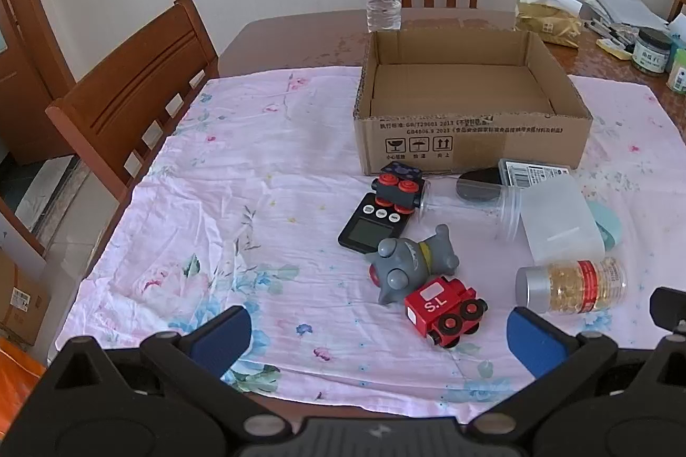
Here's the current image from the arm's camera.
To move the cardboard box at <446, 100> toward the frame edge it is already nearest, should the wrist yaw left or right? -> Left.
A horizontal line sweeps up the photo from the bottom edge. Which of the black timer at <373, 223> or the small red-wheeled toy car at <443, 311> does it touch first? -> The small red-wheeled toy car.
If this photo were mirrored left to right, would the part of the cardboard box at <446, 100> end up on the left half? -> Yes.
